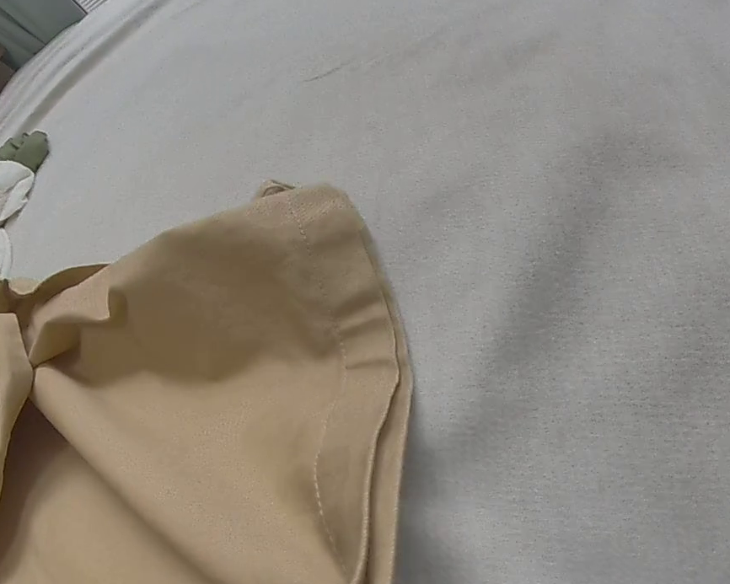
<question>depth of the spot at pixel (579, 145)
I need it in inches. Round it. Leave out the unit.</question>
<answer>6</answer>
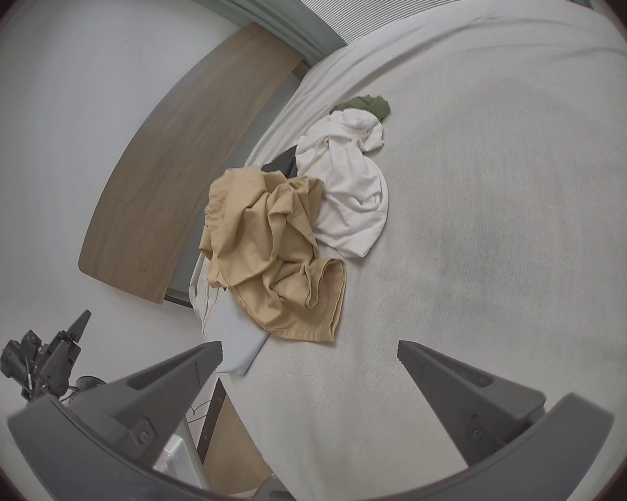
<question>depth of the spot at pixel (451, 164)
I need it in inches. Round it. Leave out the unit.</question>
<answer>7</answer>
